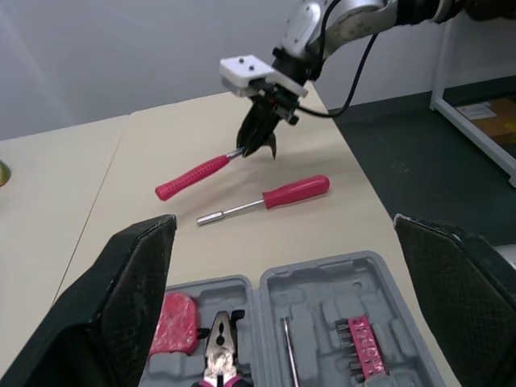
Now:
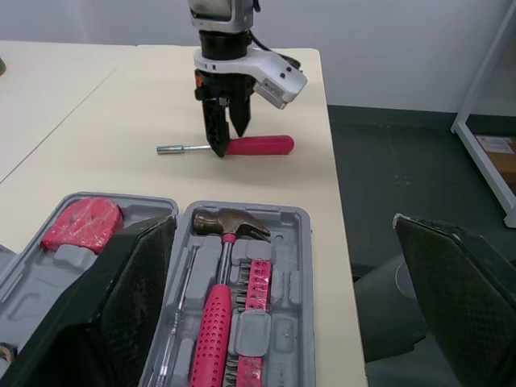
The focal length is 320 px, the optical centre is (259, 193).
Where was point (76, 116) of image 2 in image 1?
[102, 205]
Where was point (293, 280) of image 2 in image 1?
[396, 330]
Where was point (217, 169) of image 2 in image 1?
[265, 227]
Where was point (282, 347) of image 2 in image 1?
out of view
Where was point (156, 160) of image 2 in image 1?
[200, 234]
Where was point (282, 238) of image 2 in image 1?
[360, 285]
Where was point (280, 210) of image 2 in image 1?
[351, 258]
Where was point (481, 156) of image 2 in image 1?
[468, 125]
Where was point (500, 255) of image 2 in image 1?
on the gripper
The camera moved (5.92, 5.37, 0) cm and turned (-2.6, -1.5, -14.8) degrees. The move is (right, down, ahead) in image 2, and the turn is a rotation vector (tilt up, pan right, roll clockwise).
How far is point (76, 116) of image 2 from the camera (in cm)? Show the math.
Match in image 1: (102, 205)
Lens distortion: small
With the camera's turn undone = (102, 205) rotated by (2.6, 1.5, 14.8) degrees = (116, 152)
Disparity in x = 116 - 76 = 40 px
Pixels from centre = 116 - 259 = -143 px
Depth = (focal length * move right - pixels from centre * move ahead) / disparity = (320 * 5.92 - (-143) * 0) / 40 = (1894.4 - 0) / 40 = 1894.4 / 40 = 47.4 cm
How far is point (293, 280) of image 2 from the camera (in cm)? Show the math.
Match in image 1: (396, 330)
Lens distortion: small
With the camera's turn undone = (396, 330) rotated by (2.6, 1.5, 14.8) degrees = (366, 345)
Disparity in x = 366 - 293 = 73 px
Pixels from centre = 366 - 259 = 107 px
Depth = (focal length * move right - pixels from centre * move ahead) / disparity = (320 * 5.92 - 107 * 0) / 73 = (1894.4 - 0) / 73 = 1894.4 / 73 = 26.0 cm
